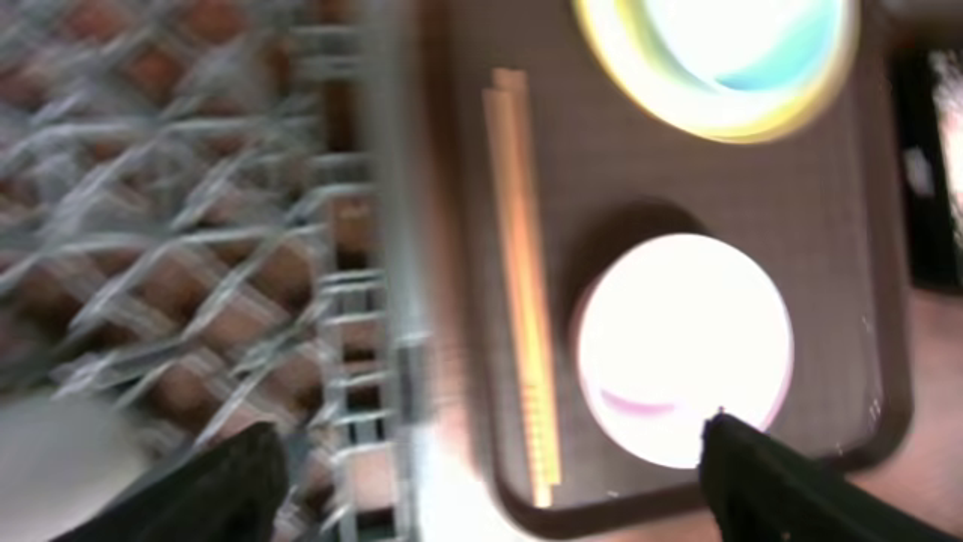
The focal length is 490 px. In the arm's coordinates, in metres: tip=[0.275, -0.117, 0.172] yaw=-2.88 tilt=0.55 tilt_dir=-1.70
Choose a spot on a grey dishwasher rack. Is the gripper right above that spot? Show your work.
Grey dishwasher rack: at (182, 197)
Going straight down, the gripper lands at: (429, 373)
Offset right in the picture ≈ -0.113 m
Offset up in the picture ≈ 0.075 m
Picture right, in the arm's axes = (cos(yaw), sin(yaw)) = (cos(-2.88), sin(-2.88)) = (-0.966, -0.259)
Picture up, in the arm's axes = (-sin(yaw), cos(yaw)) = (0.259, -0.966)
Move = offset right × picture right + offset up × picture up = -0.113 × (-0.966, -0.259) + 0.075 × (0.259, -0.966) = (0.129, -0.043) m
New position = tip + move = (0.275, -0.117) + (0.129, -0.043) = (0.404, -0.160) m
Distance to move = √(0.129² + (-0.043)²) = 0.136 m
Lined up (within 0.02 m)? 0.136 ≥ 0.02, so no
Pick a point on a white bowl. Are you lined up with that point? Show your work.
White bowl: at (685, 347)
Going straight down, the gripper lands at: (429, 373)
Offset right in the picture ≈ 0.165 m
Offset up in the picture ≈ -0.002 m
Picture right, in the arm's axes = (cos(yaw), sin(yaw)) = (cos(-2.88), sin(-2.88)) = (-0.966, -0.259)
Picture up, in the arm's axes = (-sin(yaw), cos(yaw)) = (0.259, -0.966)
Move = offset right × picture right + offset up × picture up = 0.165 × (-0.966, -0.259) + (-0.002) × (0.259, -0.966) = (-0.160, -0.041) m
New position = tip + move = (0.275, -0.117) + (-0.160, -0.041) = (0.115, -0.158) m
Distance to move = √((-0.160)² + (-0.041)²) = 0.165 m
Lined up (within 0.02 m)? 0.165 ≥ 0.02, so no
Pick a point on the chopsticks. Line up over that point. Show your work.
Chopsticks: at (522, 271)
Going straight down, the gripper lands at: (429, 373)
Offset right in the picture ≈ 0.063 m
Offset up in the picture ≈ 0.042 m
Picture right, in the arm's axes = (cos(yaw), sin(yaw)) = (cos(-2.88), sin(-2.88)) = (-0.966, -0.259)
Picture up, in the arm's axes = (-sin(yaw), cos(yaw)) = (0.259, -0.966)
Move = offset right × picture right + offset up × picture up = 0.063 × (-0.966, -0.259) + 0.042 × (0.259, -0.966) = (-0.050, -0.057) m
New position = tip + move = (0.275, -0.117) + (-0.050, -0.057) = (0.225, -0.174) m
Distance to move = √((-0.050)² + (-0.057)²) = 0.076 m
Lined up already (within 0.02 m)? 0.076 ≥ 0.02, so no
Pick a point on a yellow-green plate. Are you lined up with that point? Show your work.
Yellow-green plate: at (723, 62)
Going straight down, the gripper lands at: (429, 373)
Offset right in the picture ≈ 0.192 m
Offset up in the picture ≈ 0.177 m
Picture right, in the arm's axes = (cos(yaw), sin(yaw)) = (cos(-2.88), sin(-2.88)) = (-0.966, -0.259)
Picture up, in the arm's axes = (-sin(yaw), cos(yaw)) = (0.259, -0.966)
Move = offset right × picture right + offset up × picture up = 0.192 × (-0.966, -0.259) + 0.177 × (0.259, -0.966) = (-0.140, -0.221) m
New position = tip + move = (0.275, -0.117) + (-0.140, -0.221) = (0.135, -0.338) m
Distance to move = √((-0.140)² + (-0.221)²) = 0.262 m
Lined up (within 0.02 m)? 0.262 ≥ 0.02, so no
